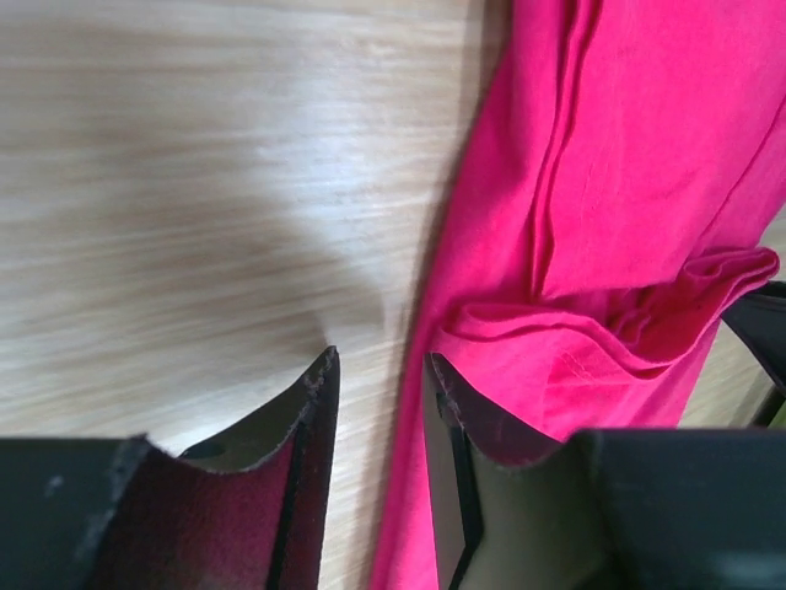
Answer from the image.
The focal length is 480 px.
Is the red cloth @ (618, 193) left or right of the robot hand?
right
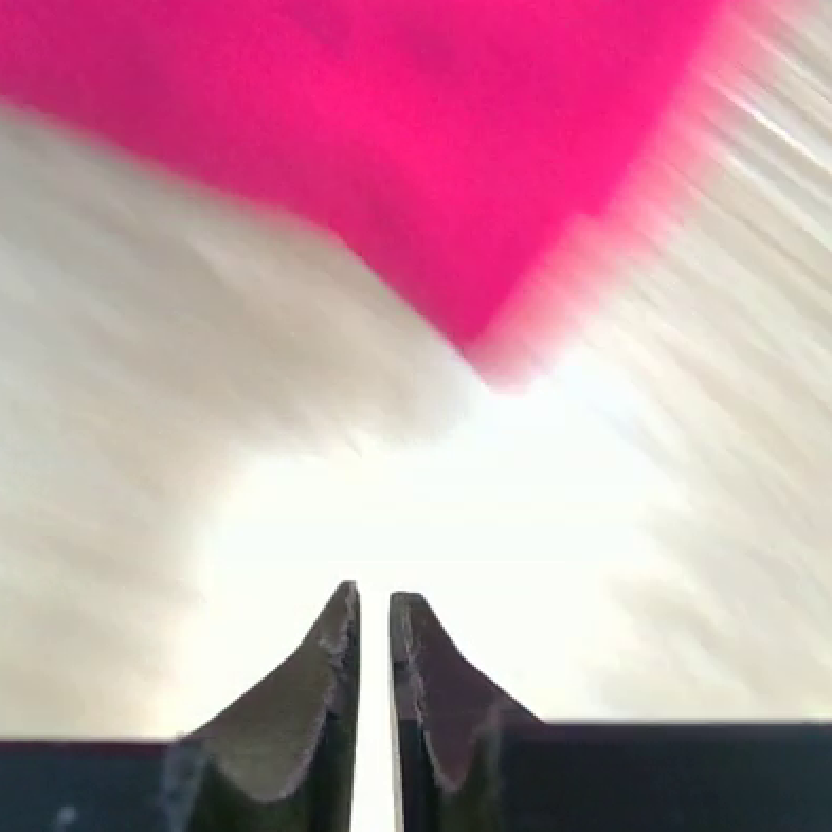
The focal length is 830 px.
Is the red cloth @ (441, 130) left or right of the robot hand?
right
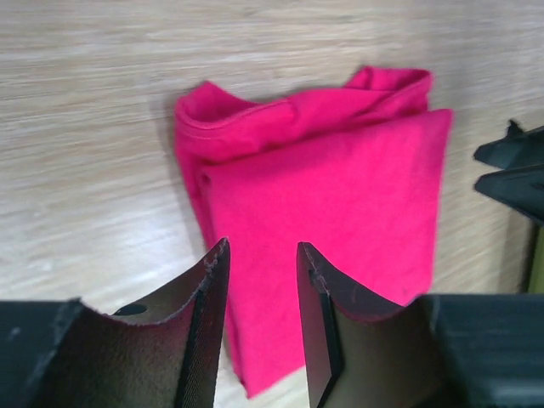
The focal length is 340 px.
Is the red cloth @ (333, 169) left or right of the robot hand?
right
